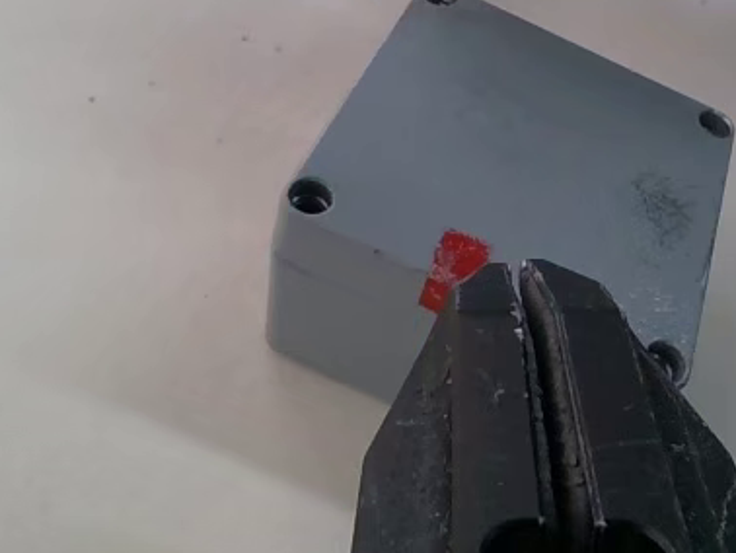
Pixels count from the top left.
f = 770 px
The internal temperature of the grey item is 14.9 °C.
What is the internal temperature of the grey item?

The internal temperature of the grey item is 14.9 °C.

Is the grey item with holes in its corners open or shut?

Shut

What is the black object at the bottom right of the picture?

Gripper

Say the depth of the surface at (402, 277). (in centimetres) Use a full sentence.

Looking through the camera, the surface at (402, 277) is about 13.2 centimetres away.

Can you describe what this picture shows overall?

A grey enclosure with round holes at its corners sits on a pale, lightly speckled surface. A red mark runs over one edge of it, and there is a dark scuffed patch on its top. Black gripper jaws reach in from the bottom of the picture, in front of part of the enclosure.

Give me the direct distance from the lid @ (522, 168) to the surface at (495, 219). (in centimetres) Use a full sentence.

distance from the lid @ (522, 168) to the surface at (495, 219) is roughly 1.4 centimetres

Depth reading at the surface at (612, 230) (centimetres)? Use a full sentence.

Along the camera's viewing axis, the surface at (612, 230) is 13.9 centimetres out.

